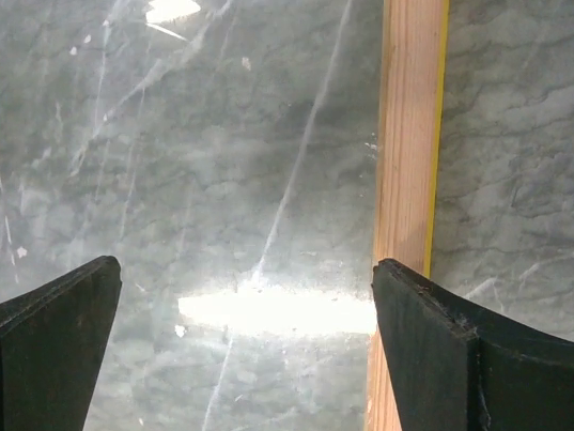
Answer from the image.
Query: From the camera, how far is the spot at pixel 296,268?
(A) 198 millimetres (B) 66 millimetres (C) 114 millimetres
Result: A
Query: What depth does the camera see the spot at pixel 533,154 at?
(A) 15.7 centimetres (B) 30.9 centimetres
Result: A
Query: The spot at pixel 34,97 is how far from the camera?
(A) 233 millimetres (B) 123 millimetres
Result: A
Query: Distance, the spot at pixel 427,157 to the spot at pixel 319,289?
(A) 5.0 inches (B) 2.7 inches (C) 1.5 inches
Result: B
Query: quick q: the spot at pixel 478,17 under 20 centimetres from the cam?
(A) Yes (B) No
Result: A
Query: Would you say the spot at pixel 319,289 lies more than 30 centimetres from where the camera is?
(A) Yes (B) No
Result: B
